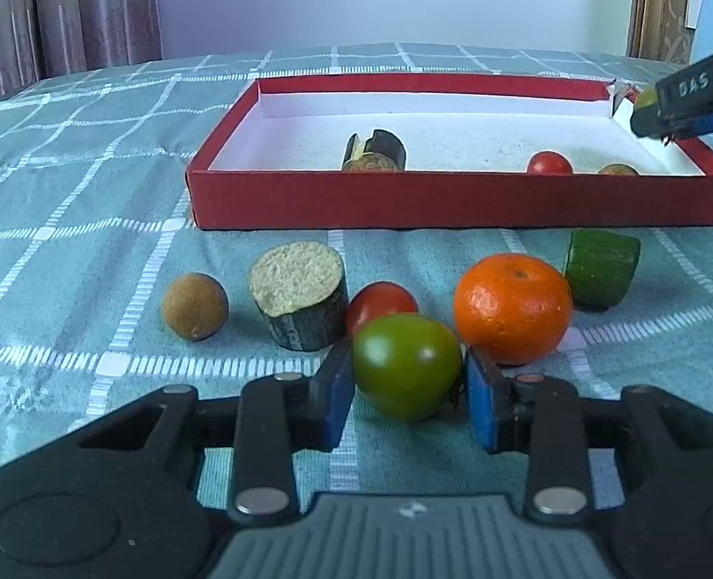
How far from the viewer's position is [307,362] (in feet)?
0.611

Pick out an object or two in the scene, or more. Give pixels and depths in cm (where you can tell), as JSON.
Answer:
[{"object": "red cherry tomato", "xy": [550, 161]}, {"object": "brown longan", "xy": [195, 306], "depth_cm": 18.6}, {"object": "brown fruit", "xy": [617, 169]}, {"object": "cut eggplant chunk", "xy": [298, 293], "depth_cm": 17.5}]

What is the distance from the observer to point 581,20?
97.6 cm

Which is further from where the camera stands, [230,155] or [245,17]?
[245,17]

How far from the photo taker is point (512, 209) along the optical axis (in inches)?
9.70

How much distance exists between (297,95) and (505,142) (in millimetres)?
171

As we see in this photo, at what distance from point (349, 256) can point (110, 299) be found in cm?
11.5

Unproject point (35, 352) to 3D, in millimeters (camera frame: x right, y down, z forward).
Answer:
(-137, 30, 184)

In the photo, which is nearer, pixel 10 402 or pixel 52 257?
pixel 10 402

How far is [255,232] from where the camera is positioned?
25.9cm

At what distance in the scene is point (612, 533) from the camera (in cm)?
5.2

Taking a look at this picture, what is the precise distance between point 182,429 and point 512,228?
0.210 m

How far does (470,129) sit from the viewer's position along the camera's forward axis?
36.6 centimetres

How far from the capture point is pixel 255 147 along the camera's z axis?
0.348m

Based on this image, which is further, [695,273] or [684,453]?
[695,273]

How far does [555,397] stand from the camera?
0.300ft

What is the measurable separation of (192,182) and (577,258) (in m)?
0.183

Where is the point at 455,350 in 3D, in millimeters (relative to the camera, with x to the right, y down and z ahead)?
(29, 18, 147)
